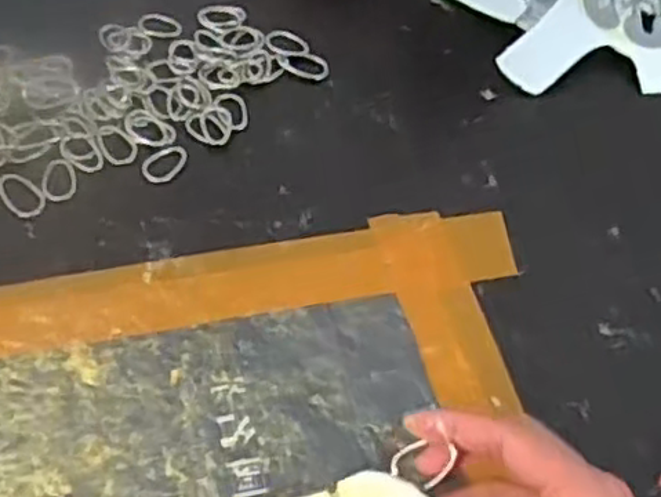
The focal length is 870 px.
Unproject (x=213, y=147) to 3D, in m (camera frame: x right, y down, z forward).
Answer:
(-0.071, -0.061, 0.515)

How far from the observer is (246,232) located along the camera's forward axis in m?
0.485

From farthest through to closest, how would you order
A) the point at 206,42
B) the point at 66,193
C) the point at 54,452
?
1. the point at 206,42
2. the point at 66,193
3. the point at 54,452

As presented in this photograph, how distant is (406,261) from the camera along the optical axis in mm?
481

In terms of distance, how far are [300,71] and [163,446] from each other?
0.853ft

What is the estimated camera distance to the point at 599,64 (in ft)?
1.968

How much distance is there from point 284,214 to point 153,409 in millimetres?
136

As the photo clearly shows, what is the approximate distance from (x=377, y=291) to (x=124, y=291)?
0.444 ft

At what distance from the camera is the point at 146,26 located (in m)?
0.562

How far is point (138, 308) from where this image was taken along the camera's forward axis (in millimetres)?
450

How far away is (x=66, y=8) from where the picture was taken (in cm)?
65.7

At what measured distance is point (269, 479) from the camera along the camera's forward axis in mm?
413

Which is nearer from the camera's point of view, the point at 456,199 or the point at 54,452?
the point at 54,452

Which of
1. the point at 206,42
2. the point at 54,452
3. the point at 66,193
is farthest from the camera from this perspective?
the point at 206,42

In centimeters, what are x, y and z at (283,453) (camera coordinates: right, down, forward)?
(-2.3, 9.7, 41.9)

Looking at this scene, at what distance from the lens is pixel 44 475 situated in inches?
15.54

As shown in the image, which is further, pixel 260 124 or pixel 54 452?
pixel 260 124

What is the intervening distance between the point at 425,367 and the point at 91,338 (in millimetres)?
171

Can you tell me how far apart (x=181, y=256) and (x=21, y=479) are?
0.142 m

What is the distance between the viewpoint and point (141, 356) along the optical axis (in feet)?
1.429

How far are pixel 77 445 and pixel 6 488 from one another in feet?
0.120

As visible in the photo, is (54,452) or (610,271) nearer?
(54,452)

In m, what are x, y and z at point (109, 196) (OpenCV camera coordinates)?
(-0.127, -0.030, 0.487)
